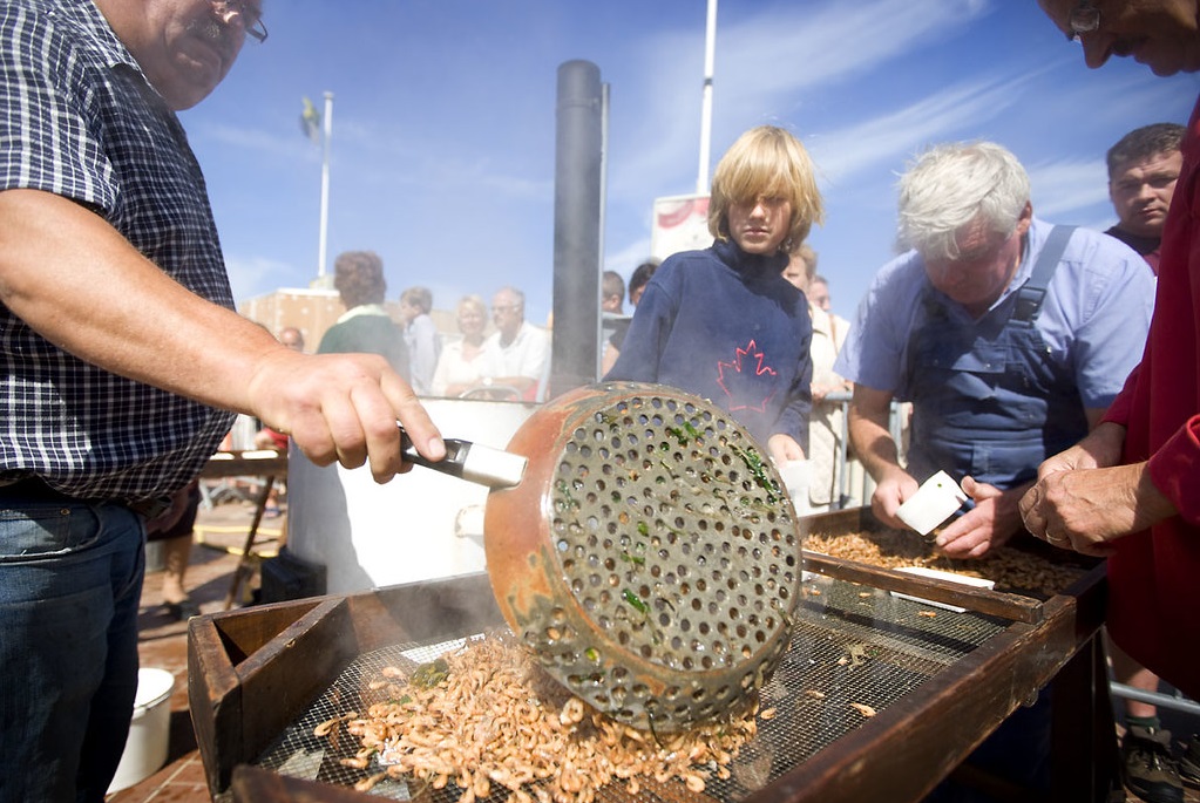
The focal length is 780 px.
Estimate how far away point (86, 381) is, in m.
0.897
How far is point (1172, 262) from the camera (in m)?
1.045
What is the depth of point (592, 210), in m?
2.232
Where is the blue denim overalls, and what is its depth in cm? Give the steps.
Pixel: (991, 387)
Edge pixels: (960, 481), (1051, 229)
Size in pixels = sqrt((1051 - 960)^2 + (481 - 229)^2) = 268 px
Physical size: about 50.0 cm
Depth = focal length * physical size / size in pixels = 780 * 50.0 / 268 = 145.5 cm
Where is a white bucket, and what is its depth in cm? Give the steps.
Pixel: (147, 730)
Edge pixels: (127, 788), (162, 669)
Size in pixels = sqrt((162 - 127)^2 + (788 - 669)^2) = 124 px
Physical size: about 24.6 cm
Depth = focal length * physical size / size in pixels = 780 * 24.6 / 124 = 154.7 cm
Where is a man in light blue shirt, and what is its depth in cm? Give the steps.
Pixel: (989, 340)
Edge pixels: (946, 552), (1022, 168)
Size in pixels = sqrt((1022 - 946)^2 + (552 - 168)^2) = 391 px
Physical size: about 72.7 cm
Depth = focal length * physical size / size in pixels = 780 * 72.7 / 391 = 145.0 cm
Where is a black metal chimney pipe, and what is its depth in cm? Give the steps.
Pixel: (576, 228)
Edge pixels: (571, 388), (581, 62)
Size in pixels = sqrt((581 - 571)^2 + (388 - 62)^2) = 326 px
Physical size: about 93.1 cm
Depth = focal length * physical size / size in pixels = 780 * 93.1 / 326 = 222.8 cm
